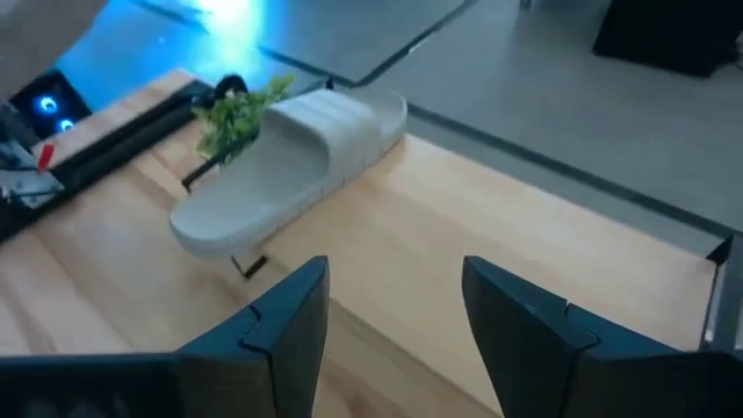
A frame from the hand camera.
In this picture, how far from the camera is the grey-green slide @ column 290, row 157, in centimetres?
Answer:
36.1
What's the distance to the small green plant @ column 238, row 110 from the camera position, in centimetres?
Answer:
47.2
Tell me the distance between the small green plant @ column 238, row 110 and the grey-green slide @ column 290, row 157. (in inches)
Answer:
6.3
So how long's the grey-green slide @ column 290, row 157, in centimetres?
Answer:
24.5
